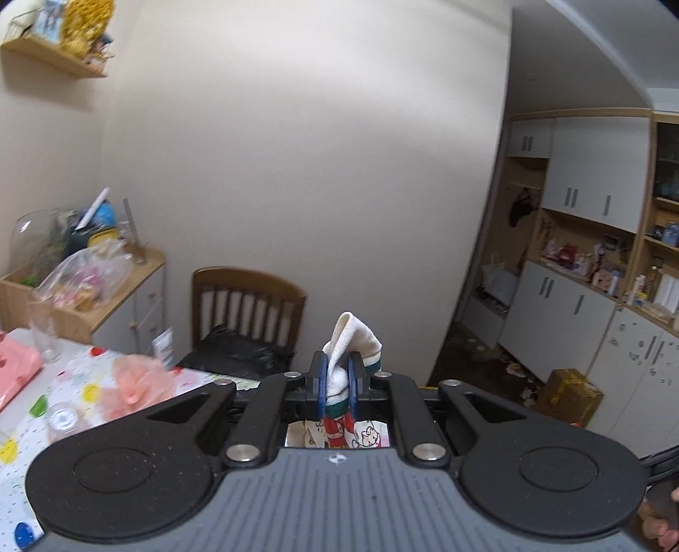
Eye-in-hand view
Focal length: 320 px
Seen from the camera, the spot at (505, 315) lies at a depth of 2.619 m.
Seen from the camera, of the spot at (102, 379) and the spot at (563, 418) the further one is the spot at (563, 418).
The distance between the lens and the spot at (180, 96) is 0.938 m.
